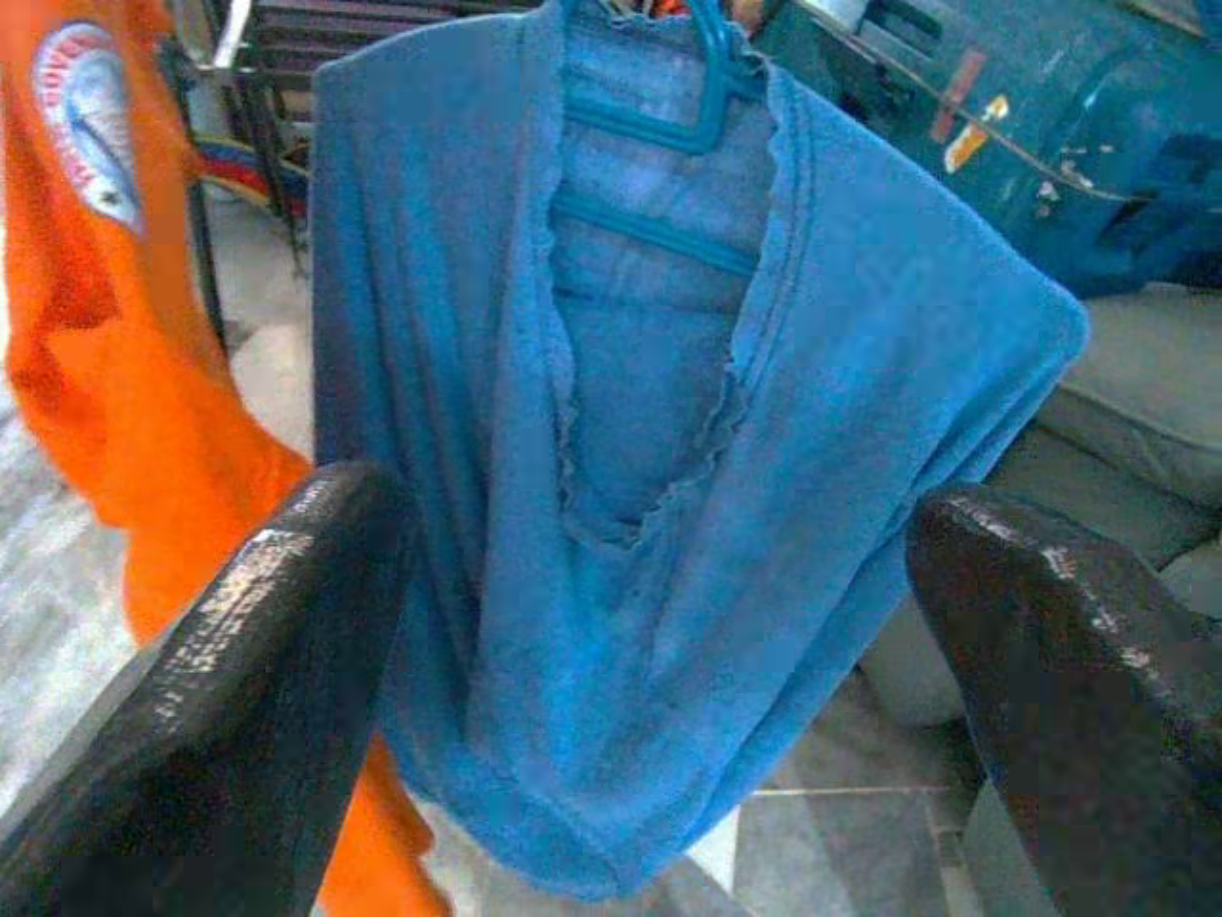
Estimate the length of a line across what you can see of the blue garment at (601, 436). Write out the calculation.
True size: about 34.2 cm
Opposite edges: (314, 228), (874, 633)
Size in the image = sqrt((874 - 314)^2 + (633 - 228)^2) = 691 px
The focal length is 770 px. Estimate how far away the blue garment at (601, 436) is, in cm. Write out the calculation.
Depth = focal length * true size / size in the image = 770 * 34.2 / 691 = 38.1 cm
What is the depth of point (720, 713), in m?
0.412
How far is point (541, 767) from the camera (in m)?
0.484
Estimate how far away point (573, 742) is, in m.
0.470
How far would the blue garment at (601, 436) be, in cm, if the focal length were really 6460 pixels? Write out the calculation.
Depth = focal length * true size / size in the image = 6460 * 34.2 / 691 = 319.7 cm
